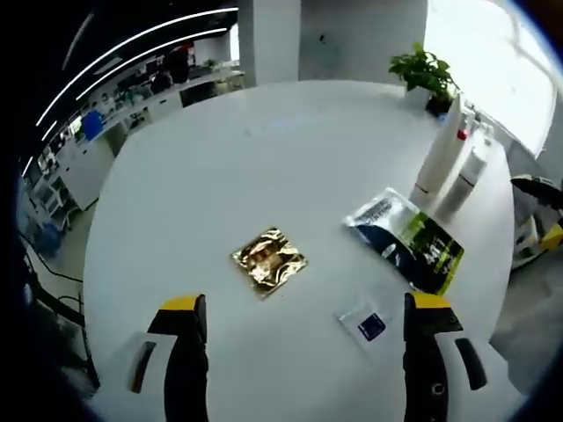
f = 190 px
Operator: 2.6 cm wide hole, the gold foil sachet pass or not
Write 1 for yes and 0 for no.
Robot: 0
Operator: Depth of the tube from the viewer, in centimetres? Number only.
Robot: 17.3
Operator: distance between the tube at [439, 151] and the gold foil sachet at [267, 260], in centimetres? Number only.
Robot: 24.4
